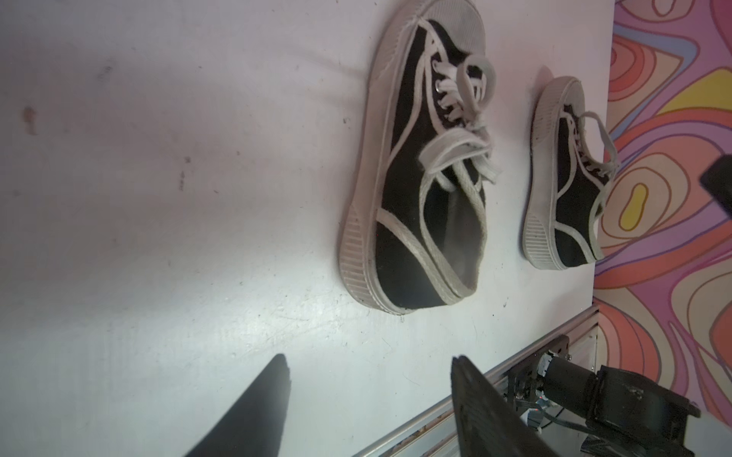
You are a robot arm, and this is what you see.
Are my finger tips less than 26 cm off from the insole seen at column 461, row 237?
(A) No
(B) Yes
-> (B) Yes
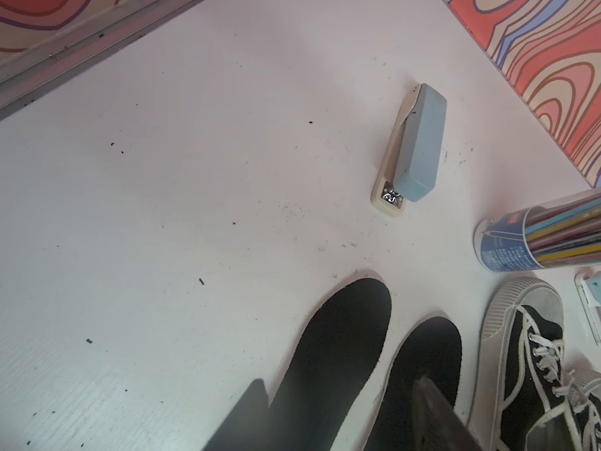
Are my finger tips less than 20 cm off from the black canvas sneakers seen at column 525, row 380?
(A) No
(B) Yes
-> (A) No
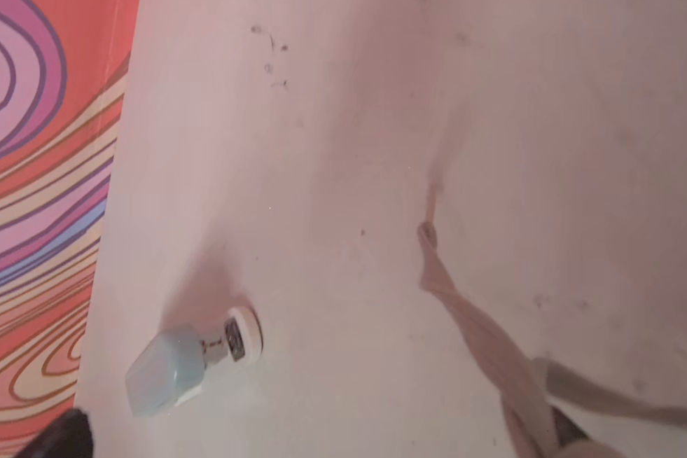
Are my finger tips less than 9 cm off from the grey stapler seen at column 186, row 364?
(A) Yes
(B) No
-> (B) No
